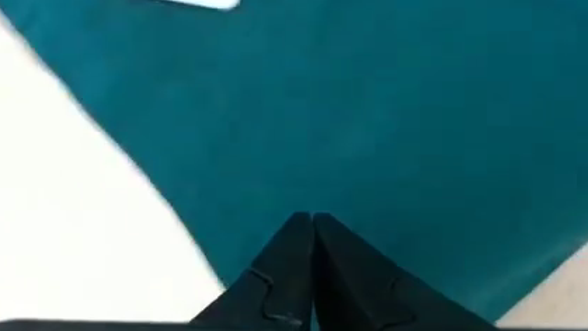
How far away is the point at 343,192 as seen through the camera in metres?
0.131

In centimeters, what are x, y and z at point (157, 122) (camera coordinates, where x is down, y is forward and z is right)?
(-1.3, 13.8, -4.2)

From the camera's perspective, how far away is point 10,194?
0.481 ft

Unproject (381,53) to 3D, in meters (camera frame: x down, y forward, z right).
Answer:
(-0.032, 0.131, 0.025)

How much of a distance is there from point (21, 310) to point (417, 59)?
14.8 cm

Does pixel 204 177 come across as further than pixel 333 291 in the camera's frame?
Yes

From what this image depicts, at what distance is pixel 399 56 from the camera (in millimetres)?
130

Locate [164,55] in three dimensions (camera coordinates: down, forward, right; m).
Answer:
(-0.034, 0.137, -0.040)

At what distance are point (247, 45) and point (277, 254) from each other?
0.075 meters

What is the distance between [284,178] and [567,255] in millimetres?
80

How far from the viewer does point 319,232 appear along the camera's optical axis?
0.094 meters

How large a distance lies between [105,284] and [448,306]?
0.114 m

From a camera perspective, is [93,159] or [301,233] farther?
[93,159]

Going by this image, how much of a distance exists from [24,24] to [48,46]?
1.2cm

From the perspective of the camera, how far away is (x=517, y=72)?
0.415 ft

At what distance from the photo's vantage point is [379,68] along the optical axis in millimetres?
131

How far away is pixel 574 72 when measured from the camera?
125mm

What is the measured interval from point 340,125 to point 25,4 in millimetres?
110

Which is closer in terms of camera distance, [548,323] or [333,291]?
[333,291]

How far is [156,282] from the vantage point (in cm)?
14.1

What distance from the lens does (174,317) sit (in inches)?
5.52
